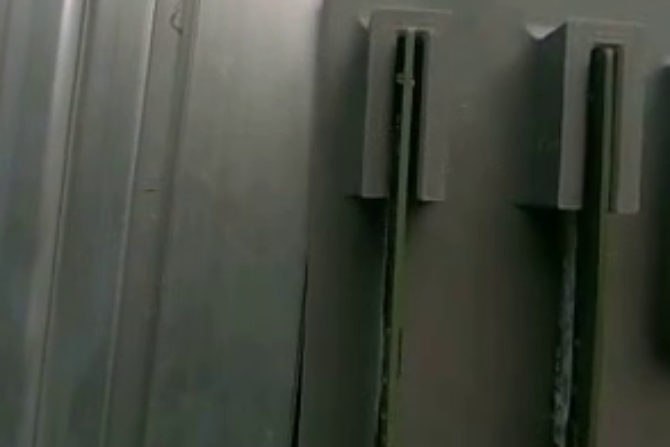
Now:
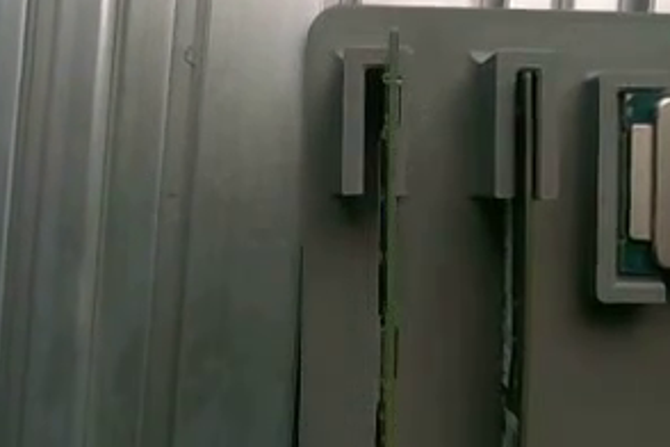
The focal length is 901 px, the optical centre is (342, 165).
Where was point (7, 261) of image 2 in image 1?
out of view
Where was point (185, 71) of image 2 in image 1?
[171, 38]
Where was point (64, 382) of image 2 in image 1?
[6, 418]
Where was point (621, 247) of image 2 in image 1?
out of view
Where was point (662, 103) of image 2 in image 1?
out of view
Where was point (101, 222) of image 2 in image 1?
[59, 221]
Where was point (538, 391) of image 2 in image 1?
out of view
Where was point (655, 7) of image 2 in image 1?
out of view
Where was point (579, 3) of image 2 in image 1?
out of view
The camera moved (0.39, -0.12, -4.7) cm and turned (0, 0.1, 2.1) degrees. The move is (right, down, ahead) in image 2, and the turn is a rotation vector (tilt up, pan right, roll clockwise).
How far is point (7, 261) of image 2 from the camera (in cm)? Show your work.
Same point in image 1: out of view, so can't triangulate
Depth ≈ 23.7 cm
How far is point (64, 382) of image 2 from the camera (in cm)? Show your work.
Same point in image 1: (6, 418)
Lens distortion: small
With the camera's turn undone = (6, 418) rotated by (0, -0.1, -2.1) degrees = (14, 430)
Parallax in x = 14 - 64 = -50 px
Pixels from centre = 14 - 342 = -328 px
Depth = (focal length * move right - pixels from centre * move ahead) / parallax = (901 * 0.39 - (-328) * (-4.7)) / (-50) = (351.39 - 1541.6) / (-50) = -1190.21 / (-50) = 23.8 cm
